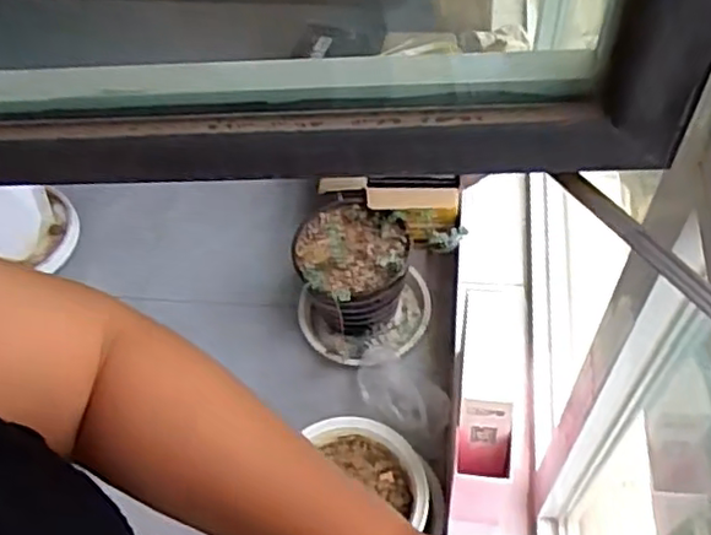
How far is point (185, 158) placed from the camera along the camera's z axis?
445 millimetres

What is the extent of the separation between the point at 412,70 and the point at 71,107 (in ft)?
0.671

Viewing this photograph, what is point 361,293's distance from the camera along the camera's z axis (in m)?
1.431

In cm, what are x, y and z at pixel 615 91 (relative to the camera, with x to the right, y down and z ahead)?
(13.8, -9.3, 40.0)

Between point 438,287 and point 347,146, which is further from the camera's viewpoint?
point 438,287

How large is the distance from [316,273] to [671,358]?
2.615 feet

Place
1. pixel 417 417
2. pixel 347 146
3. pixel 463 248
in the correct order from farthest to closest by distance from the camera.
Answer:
1. pixel 463 248
2. pixel 417 417
3. pixel 347 146

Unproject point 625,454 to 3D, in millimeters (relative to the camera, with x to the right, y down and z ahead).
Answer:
(483, 334, 1353)

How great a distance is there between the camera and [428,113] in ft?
1.381

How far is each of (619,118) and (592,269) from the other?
1.099 metres

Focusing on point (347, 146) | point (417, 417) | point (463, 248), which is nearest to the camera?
point (347, 146)

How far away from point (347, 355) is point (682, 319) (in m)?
0.979

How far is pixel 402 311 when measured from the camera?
1.570 meters

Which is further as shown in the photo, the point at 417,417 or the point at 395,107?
the point at 417,417

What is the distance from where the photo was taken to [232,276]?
5.985 feet

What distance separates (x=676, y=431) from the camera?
3.466ft

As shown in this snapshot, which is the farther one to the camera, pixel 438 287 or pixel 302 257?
pixel 438 287

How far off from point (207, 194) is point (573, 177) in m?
1.447

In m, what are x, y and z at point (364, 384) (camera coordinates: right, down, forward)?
(0.019, 0.238, 1.540)

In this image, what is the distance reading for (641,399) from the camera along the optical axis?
80.5cm

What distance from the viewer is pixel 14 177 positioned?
1.568ft

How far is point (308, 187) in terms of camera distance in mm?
1692

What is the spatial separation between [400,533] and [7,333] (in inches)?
8.01
